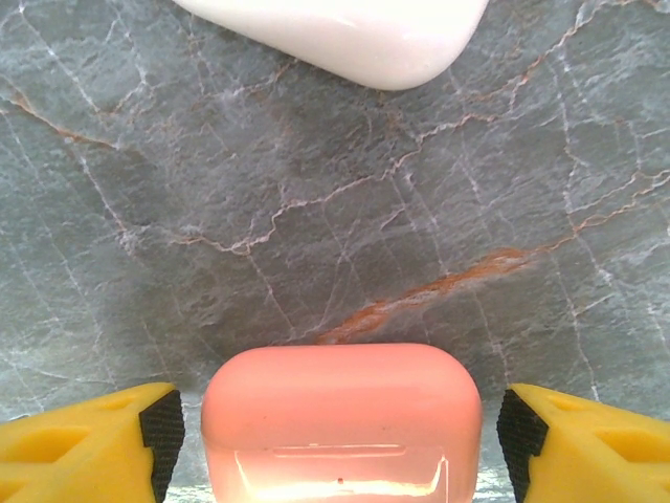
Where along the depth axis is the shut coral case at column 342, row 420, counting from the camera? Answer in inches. It's about 3.1 inches away.
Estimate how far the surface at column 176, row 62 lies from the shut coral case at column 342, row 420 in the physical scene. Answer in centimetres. I'd say 7.8 centimetres.
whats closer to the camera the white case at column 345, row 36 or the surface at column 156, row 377 The white case at column 345, row 36, I think.
